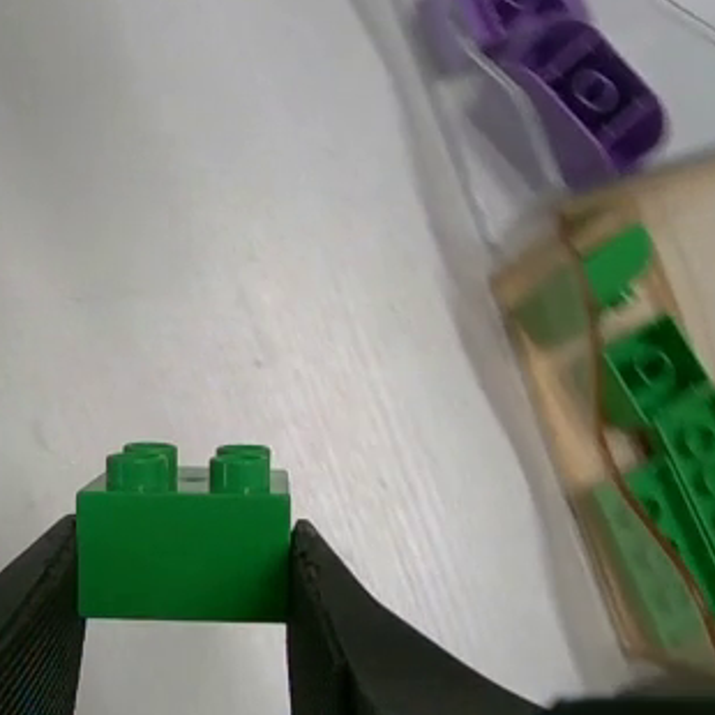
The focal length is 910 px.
> A horizontal scan of the image sees the green brick seen at (651,367) before the green lego seen at (174,543). At which edge, right or left, does the scan finish?
left
> Would it be incorrect to say the purple lego seen at (600,114) sits farther from the lens than the green lego seen at (174,543)?
no
> If I stand where the camera is, which way do I move my hand to go from the green lego seen at (174,543) to the purple lego seen at (600,114), left or right?
right
> Hit the purple lego seen at (600,114) from its left side, as seen in the image: would it move toward the picture's middle?
no
